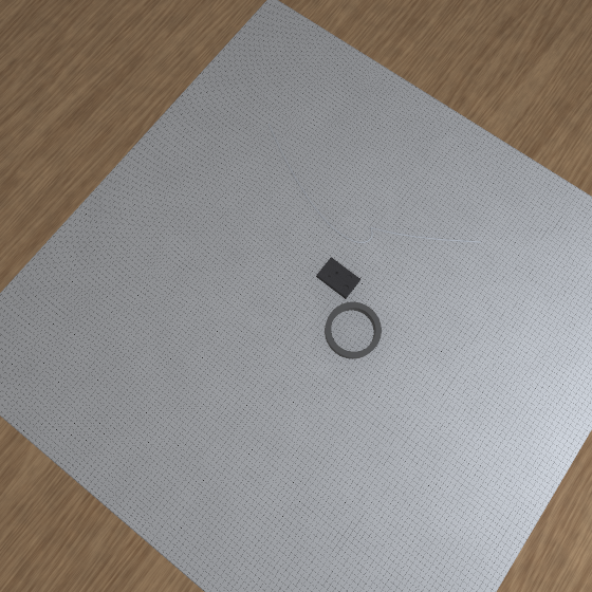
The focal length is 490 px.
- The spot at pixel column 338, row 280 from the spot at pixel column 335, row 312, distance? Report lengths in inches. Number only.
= 2.4
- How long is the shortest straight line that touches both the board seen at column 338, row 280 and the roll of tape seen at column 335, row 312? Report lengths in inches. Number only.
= 0.4
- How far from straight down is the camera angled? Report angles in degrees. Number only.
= 13
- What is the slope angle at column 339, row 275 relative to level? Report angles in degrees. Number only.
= 1
